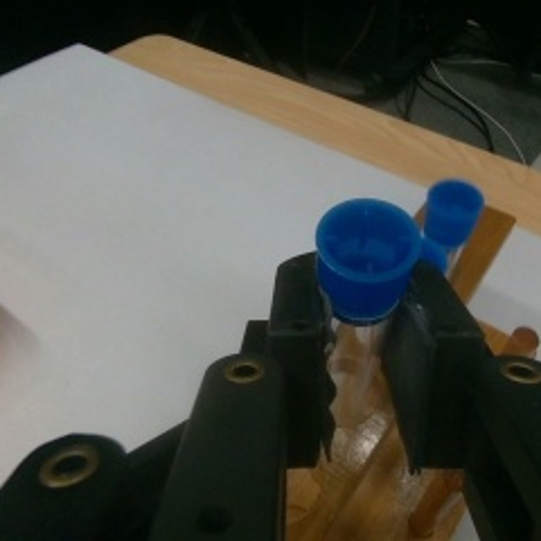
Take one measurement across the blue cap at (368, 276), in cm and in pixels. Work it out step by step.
True size ≈ 2.2 cm
Edge pixels: (368, 199), (368, 323)
Apparent size = 323 - 199 = 124 px
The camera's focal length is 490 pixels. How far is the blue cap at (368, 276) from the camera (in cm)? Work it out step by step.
Distance = focal length × true size / apparent size = 490 × 2.2 / 124 = 8.7 cm
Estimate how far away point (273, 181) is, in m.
0.350
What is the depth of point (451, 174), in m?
0.387
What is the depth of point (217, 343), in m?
0.259
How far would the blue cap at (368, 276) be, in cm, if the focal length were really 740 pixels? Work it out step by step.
Distance = focal length × true size / apparent size = 740 × 2.2 / 124 = 13.1 cm
